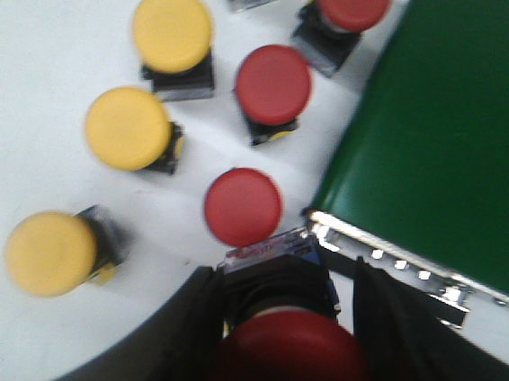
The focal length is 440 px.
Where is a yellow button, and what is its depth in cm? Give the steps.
Pixel: (171, 29)
Edges: (133, 36), (211, 36)
Span in the image = 211 - 133 = 78 px
Actual span ≈ 3.6 cm
Distance from the camera = focal length · actual span / span in the image = 440 · 3.6 / 78 = 20.3 cm
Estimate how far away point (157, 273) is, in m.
0.278
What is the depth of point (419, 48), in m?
0.231
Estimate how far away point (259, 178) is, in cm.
21.3
